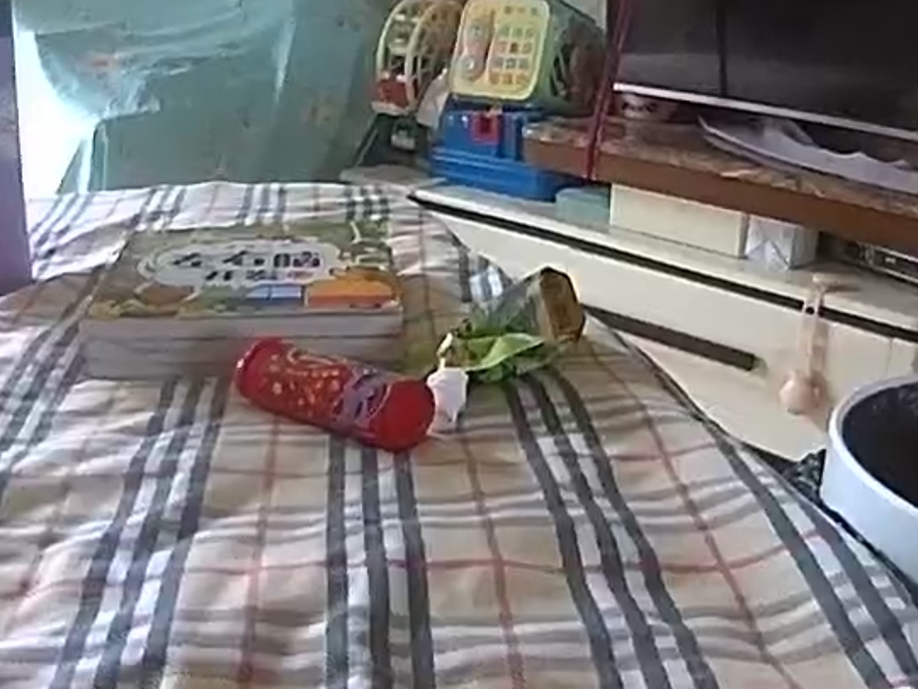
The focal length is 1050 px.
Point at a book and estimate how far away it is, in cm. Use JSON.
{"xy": [186, 301], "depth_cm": 52.4}
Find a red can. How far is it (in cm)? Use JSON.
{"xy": [356, 400], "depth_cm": 42.8}
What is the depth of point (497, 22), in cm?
177.4
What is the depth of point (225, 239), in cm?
63.8
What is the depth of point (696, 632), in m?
0.307
